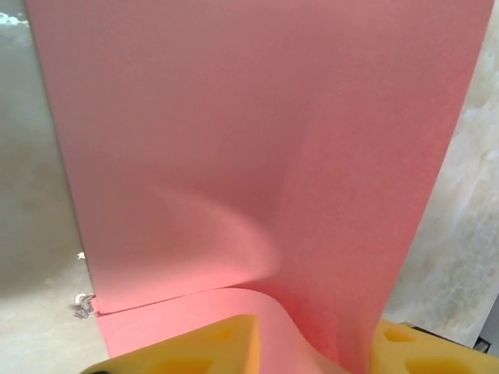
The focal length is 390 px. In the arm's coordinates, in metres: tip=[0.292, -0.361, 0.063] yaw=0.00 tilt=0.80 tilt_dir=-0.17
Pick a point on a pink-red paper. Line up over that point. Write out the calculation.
Pink-red paper: at (257, 107)
Spot straight below the gripper: (220, 259)
Gap right in the picture ≈ 0.019 m
Gap up in the picture ≈ 0.042 m
Picture right, in the arm's axes = (cos(yaw), sin(yaw)) = (cos(0.00), sin(0.00)) = (1.000, 0.000)
Picture up, in the arm's axes = (-sin(yaw), cos(yaw)) = (0.000, 1.000)
Move = gap right × picture right + gap up × picture up = 0.019 × (1.000, 0.000) + 0.042 × (0.000, 1.000) = (0.019, 0.042) m
Target = tip + move = (0.292, -0.361) + (0.019, 0.042) = (0.311, -0.319) m
Distance to move = √(0.019² + 0.042²) = 0.046 m
Lined up already (within 0.02 m)? 0.046 ≥ 0.02, so no
